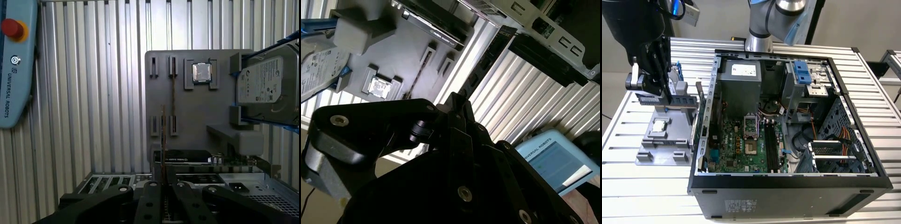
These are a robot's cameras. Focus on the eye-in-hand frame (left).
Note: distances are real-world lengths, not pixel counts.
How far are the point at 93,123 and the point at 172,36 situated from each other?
0.739 feet

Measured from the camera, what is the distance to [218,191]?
0.105 m

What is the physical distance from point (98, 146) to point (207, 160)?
205 mm

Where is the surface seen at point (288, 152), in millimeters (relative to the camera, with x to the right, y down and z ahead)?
(274, 77, 362)

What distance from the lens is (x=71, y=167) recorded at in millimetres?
366

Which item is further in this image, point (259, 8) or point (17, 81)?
point (259, 8)

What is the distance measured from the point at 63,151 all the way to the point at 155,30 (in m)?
0.297

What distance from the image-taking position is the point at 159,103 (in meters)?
0.350

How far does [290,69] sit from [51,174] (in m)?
0.431

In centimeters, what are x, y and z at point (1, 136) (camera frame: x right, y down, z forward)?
(-29.6, 4.6, 36.5)

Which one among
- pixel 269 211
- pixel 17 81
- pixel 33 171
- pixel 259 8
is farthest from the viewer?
pixel 33 171

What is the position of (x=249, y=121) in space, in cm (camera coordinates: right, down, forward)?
(16.9, 1.3, 31.2)

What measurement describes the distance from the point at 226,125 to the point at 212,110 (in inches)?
1.50

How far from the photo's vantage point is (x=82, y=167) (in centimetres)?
36.6

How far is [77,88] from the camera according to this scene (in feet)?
1.166

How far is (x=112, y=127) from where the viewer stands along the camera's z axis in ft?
1.181

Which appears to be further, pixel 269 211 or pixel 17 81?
pixel 17 81

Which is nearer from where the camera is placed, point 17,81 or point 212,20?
point 17,81

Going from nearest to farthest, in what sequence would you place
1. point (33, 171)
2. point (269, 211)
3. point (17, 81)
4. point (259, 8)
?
point (269, 211) < point (17, 81) < point (259, 8) < point (33, 171)

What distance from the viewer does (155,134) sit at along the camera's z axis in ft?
1.099

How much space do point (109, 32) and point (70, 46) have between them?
8.0 centimetres

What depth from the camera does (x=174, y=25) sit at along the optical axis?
1.136 feet

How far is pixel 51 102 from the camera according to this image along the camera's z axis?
0.358 m
